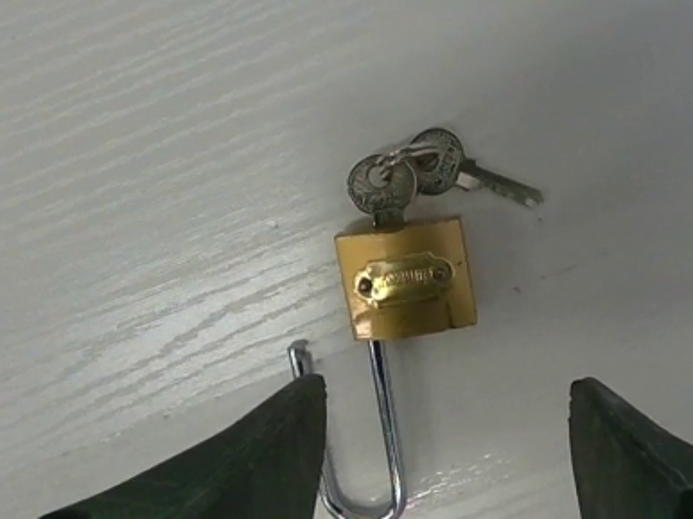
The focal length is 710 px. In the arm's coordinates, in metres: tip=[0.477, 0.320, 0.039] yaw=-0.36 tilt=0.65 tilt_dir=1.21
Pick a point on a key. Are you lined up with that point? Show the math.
Key: at (446, 167)
Spot straight below the gripper: (447, 355)
Offset right in the image ≈ -0.001 m
Offset up in the image ≈ 0.047 m
Image right, in the arm's axes = (cos(yaw), sin(yaw)) = (cos(-0.36), sin(-0.36)) = (0.936, -0.352)
Image up, in the arm's axes = (-sin(yaw), cos(yaw)) = (0.352, 0.936)
Move = offset right × image right + offset up × image up = -0.001 × (0.936, -0.352) + 0.047 × (0.352, 0.936) = (0.016, 0.044) m
New position = tip + move = (0.477, 0.320) + (0.016, 0.044) = (0.493, 0.364) m
Length of the move = √(0.016² + 0.044²) = 0.047 m
Lined up (within 0.02 m)? 0.047 ≥ 0.02, so no
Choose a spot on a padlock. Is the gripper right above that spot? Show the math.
Padlock: at (404, 272)
Spot straight below the gripper: (447, 355)
Offset right in the image ≈ -0.010 m
Offset up in the image ≈ 0.023 m
Image right, in the arm's axes = (cos(yaw), sin(yaw)) = (cos(-0.36), sin(-0.36)) = (0.936, -0.352)
Image up, in the arm's axes = (-sin(yaw), cos(yaw)) = (0.352, 0.936)
Move = offset right × image right + offset up × image up = -0.010 × (0.936, -0.352) + 0.023 × (0.352, 0.936) = (-0.001, 0.025) m
New position = tip + move = (0.477, 0.320) + (-0.001, 0.025) = (0.476, 0.345) m
Length of the move = √((-0.001)² + 0.025²) = 0.025 m
Lined up (within 0.02 m)? 0.025 ≥ 0.02, so no
